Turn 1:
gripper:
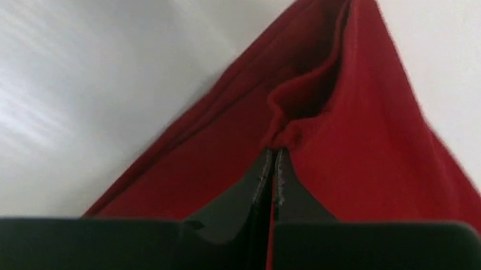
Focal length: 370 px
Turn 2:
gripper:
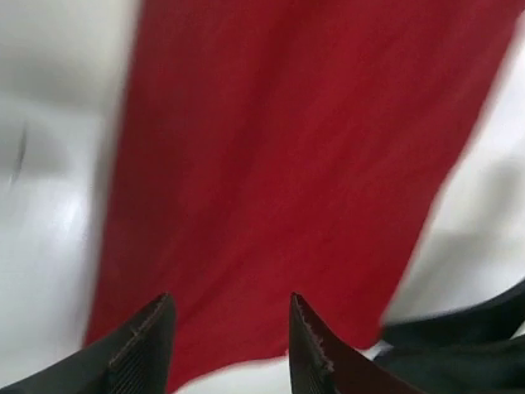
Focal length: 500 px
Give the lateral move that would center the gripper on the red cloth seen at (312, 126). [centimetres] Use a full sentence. Taken left-right from the claw, the red cloth seen at (312, 126) is located 3.2 centimetres right.
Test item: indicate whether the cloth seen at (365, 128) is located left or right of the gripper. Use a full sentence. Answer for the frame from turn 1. To grasp the cloth seen at (365, 128), the jaws have to slide right.
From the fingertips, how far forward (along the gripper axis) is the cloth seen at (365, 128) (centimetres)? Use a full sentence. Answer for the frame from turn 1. The cloth seen at (365, 128) lies ahead of the gripper tips, along the gripper axis, by 5.6 centimetres.
